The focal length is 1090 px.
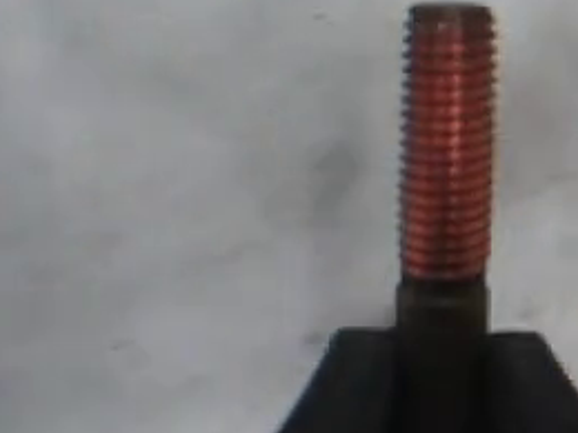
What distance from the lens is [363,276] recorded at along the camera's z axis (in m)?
0.166

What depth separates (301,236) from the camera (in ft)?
0.524

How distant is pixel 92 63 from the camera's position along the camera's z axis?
0.141 m

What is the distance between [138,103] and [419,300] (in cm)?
5.5

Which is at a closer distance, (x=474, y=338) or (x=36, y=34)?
(x=474, y=338)

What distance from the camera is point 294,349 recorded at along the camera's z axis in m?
0.165

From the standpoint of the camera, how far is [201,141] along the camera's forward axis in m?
0.150

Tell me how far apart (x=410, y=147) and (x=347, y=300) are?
6.4 cm

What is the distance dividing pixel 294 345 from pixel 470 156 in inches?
2.69

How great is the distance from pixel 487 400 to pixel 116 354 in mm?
65

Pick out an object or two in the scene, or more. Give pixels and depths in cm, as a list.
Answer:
- bolt [447, 152]: 10.2 cm

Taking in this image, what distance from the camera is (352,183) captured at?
16.1 cm

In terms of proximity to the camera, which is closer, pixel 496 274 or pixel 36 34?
pixel 36 34

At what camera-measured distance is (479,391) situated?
0.347 ft

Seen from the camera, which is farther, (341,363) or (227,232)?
(227,232)

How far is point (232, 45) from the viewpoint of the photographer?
147 mm

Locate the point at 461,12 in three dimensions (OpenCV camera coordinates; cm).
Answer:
(1.6, -1.9, 10.1)

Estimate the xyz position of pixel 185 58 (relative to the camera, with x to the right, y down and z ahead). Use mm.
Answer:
(-14, -21, 145)
